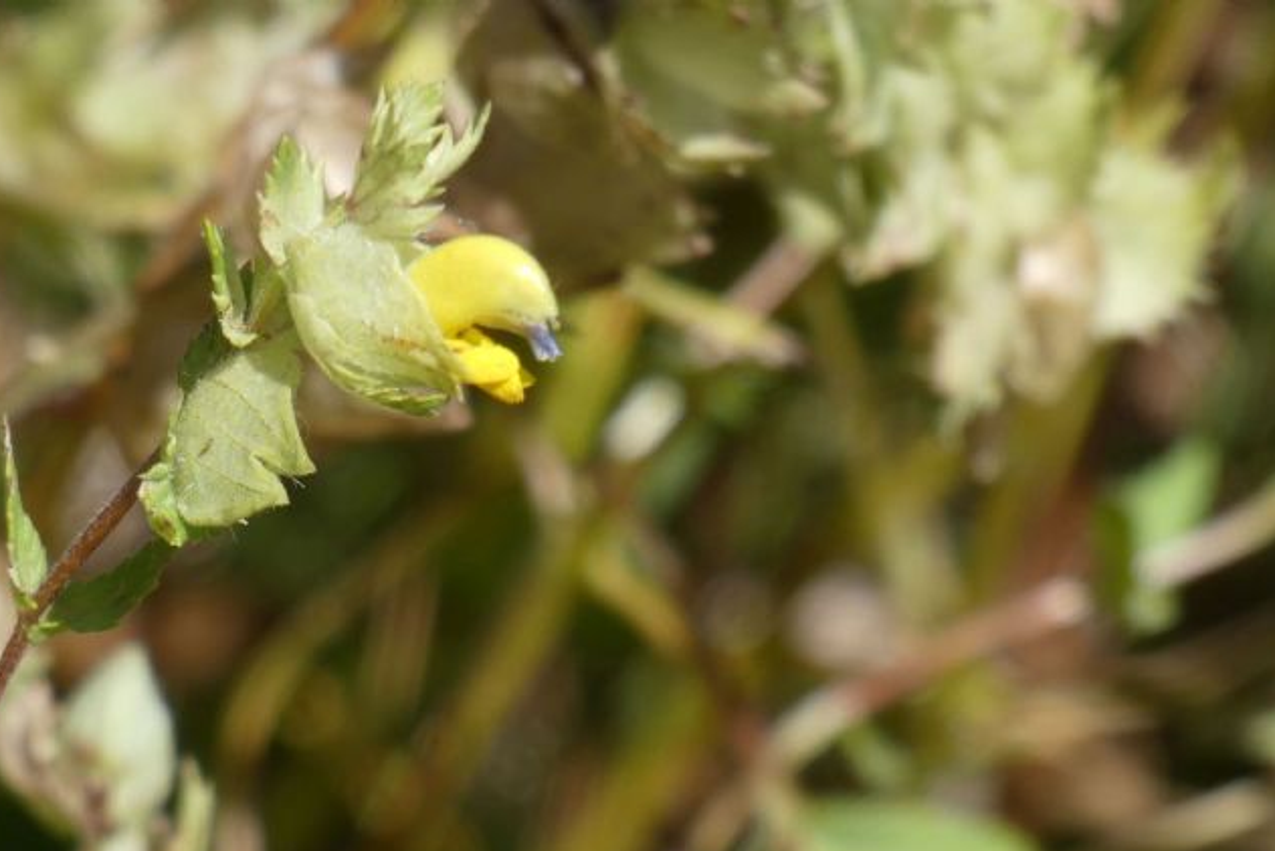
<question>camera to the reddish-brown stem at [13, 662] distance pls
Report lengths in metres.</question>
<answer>0.222 m</answer>
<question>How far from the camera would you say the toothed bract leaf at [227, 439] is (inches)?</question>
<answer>8.5 in</answer>
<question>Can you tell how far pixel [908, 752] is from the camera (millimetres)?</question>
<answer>380 mm</answer>
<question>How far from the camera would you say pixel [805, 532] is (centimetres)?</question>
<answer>40.3 cm</answer>
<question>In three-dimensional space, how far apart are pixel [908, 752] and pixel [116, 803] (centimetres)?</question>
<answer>12.4 cm</answer>
